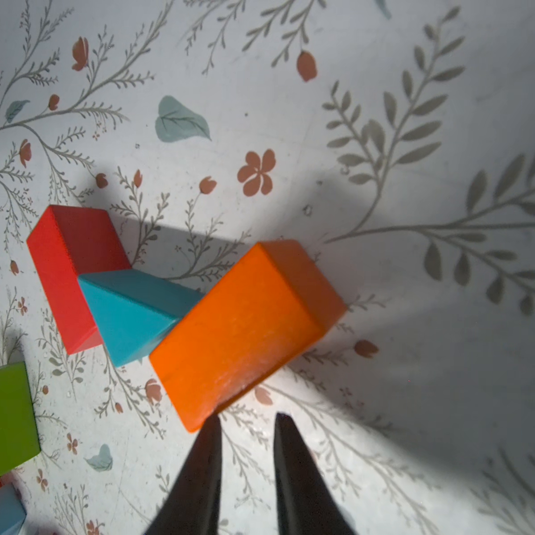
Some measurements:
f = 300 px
Input: Find the gripper displacement, left-right and up-down in the camera view, that aligns it with the red rectangular wooden brick at <72, 242>. Measure in centimeters.
Output: 7.9 centimeters left; 3.6 centimeters up
Input: What distance is the red rectangular wooden brick at <72, 242> from the camera at (centimeters)?
Output: 13.2 centimeters
Input: To aim the TCP right at the orange block at <271, 307>, is that up or down in the image?
Output: Up
Input: Find the left/right offset of the orange block at <271, 307> relative to the tips of the gripper. Measure in centimeters.
Output: 0.5 centimeters right
Input: Project the fingertip-to-orange block at <271, 307> vector onto the approach axis: how long is it (centimeters)?
Output: 0.5 centimeters
